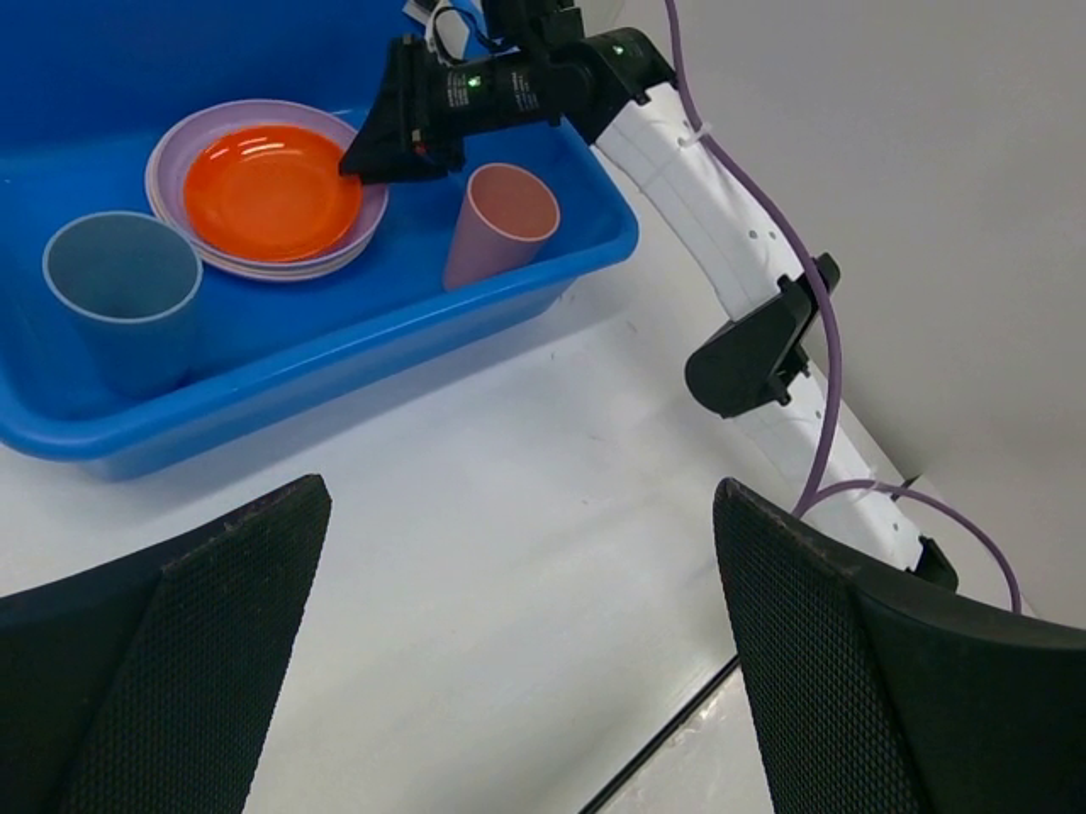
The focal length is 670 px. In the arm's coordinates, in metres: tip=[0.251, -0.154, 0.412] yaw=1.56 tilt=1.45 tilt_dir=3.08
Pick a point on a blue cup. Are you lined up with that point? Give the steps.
Blue cup: at (126, 272)
Spot straight below the gripper: (315, 713)
Offset right in the picture ≈ -0.189 m
Offset up in the picture ≈ 0.259 m
Picture right, in the arm's axes = (cos(yaw), sin(yaw)) = (cos(1.56), sin(1.56)) = (0.011, 1.000)
Picture up, in the arm's axes = (-sin(yaw), cos(yaw)) = (-1.000, 0.011)
Move = offset right * picture right + offset up * picture up = -0.189 * (0.011, 1.000) + 0.259 * (-1.000, 0.011) = (-0.261, -0.186) m
Target = tip + move = (0.251, -0.154) + (-0.261, -0.186) = (-0.010, -0.340) m
Length of the move = sqrt((-0.261)^2 + (-0.186)^2) = 0.320 m
Lined up (within 0.02 m)? 0.320 >= 0.02, so no
